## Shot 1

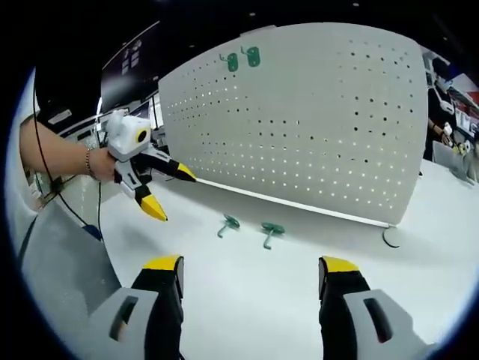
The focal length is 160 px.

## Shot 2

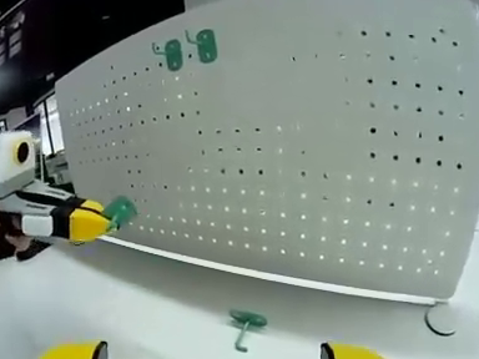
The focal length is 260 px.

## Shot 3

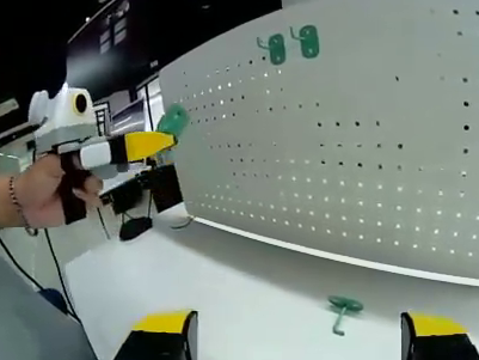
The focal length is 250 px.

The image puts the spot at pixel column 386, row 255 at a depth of 0.291 m.
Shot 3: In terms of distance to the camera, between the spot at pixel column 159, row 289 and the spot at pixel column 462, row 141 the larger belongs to the spot at pixel column 159, row 289.
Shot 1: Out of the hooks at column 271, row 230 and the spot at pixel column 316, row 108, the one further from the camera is the hooks at column 271, row 230.
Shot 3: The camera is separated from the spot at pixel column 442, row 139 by 0.201 m.
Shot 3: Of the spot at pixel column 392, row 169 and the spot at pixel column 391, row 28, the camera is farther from the spot at pixel column 392, row 169.
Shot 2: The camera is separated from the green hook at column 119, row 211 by 0.236 m.
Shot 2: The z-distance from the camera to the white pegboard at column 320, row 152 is 0.280 m.
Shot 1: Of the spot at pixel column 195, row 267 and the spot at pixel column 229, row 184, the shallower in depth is the spot at pixel column 195, row 267.
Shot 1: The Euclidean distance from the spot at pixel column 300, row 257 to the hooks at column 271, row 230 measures 0.076 m.
